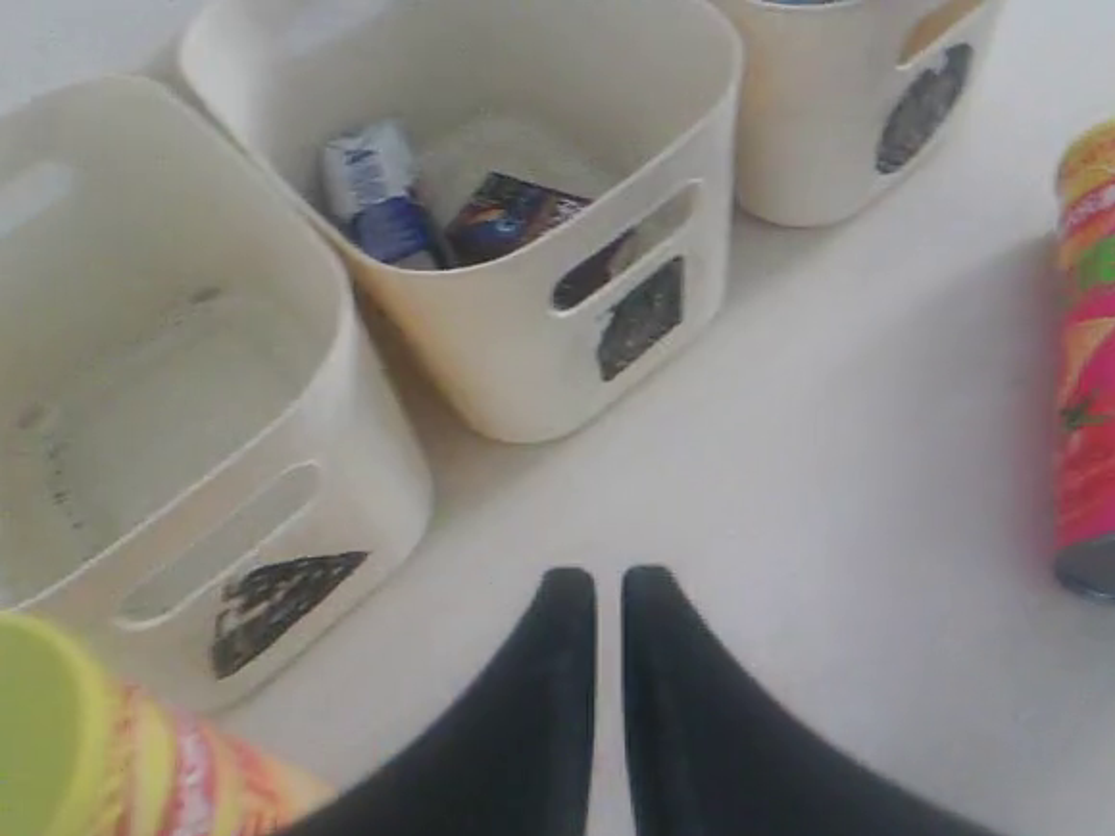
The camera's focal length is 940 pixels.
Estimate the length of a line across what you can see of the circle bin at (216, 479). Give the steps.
True size ≈ 23.5 cm
Edges: (215, 133), (215, 706)
Size in the image = 706 - 133 = 573 px
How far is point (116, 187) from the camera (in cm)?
46.5
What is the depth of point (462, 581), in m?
0.421
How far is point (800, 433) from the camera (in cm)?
43.4
